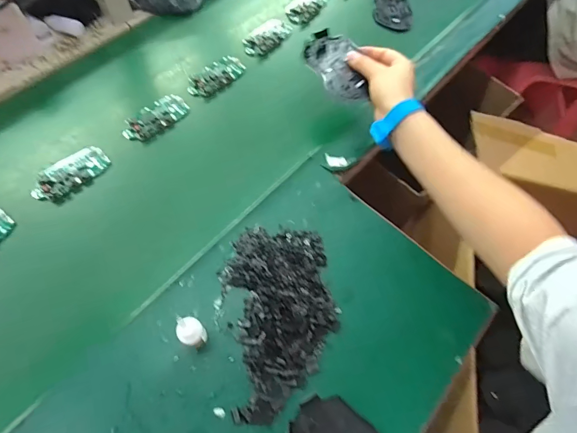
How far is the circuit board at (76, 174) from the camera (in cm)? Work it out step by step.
Edges: (32, 196), (106, 154)
Physical size ≈ 11.5 cm
Apparent size = sqrt((106 - 32)^2 + (196 - 154)^2) = 85 px
Focal length ≈ 360 px
Distance from the camera = focal length * physical size / apparent size = 360 * 11.5 / 85 = 48.7 cm
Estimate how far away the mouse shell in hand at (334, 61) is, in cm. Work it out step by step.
Edges: (313, 33), (366, 100)
Physical size ≈ 12.0 cm
Apparent size = sqrt((366 - 313)^2 + (100 - 33)^2) = 85 px
Distance from the camera = focal length * physical size / apparent size = 360 * 12.0 / 85 = 50.8 cm
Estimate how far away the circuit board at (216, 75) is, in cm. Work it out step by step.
Edges: (189, 94), (240, 61)
Physical size ≈ 9.8 cm
Apparent size = sqrt((240 - 189)^2 + (94 - 61)^2) = 61 px
Distance from the camera = focal length * physical size / apparent size = 360 * 9.8 / 61 = 57.8 cm
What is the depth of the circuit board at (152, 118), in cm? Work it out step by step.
Edges: (125, 137), (184, 101)
Physical size ≈ 10.3 cm
Apparent size = sqrt((184 - 125)^2 + (137 - 101)^2) = 69 px
Distance from the camera = focal length * physical size / apparent size = 360 * 10.3 / 69 = 53.7 cm
